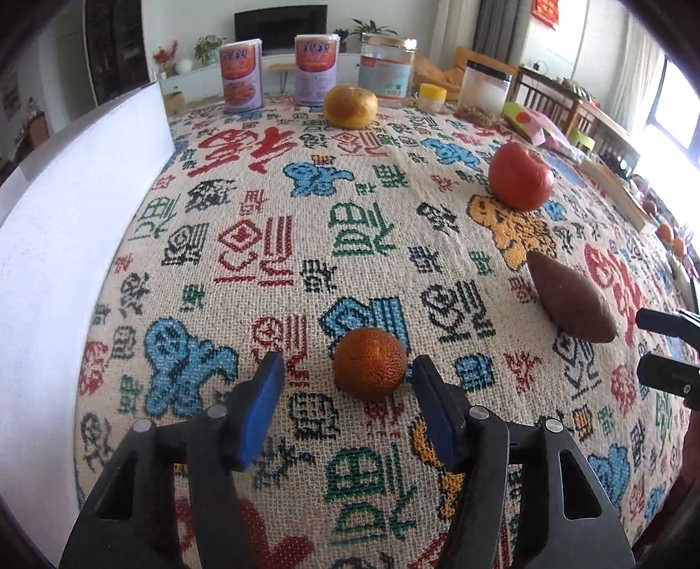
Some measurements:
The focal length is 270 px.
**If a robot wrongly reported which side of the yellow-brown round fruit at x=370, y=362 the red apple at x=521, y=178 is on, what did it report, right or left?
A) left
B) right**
A) left

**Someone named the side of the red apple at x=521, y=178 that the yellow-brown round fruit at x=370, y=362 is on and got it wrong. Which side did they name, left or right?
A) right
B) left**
A) right

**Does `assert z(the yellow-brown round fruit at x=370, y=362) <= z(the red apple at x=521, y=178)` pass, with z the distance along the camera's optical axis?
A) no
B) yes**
B) yes

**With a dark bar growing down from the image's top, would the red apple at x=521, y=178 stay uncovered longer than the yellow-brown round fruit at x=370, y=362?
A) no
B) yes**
A) no

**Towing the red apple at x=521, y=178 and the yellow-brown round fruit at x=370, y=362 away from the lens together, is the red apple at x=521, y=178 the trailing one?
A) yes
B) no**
B) no

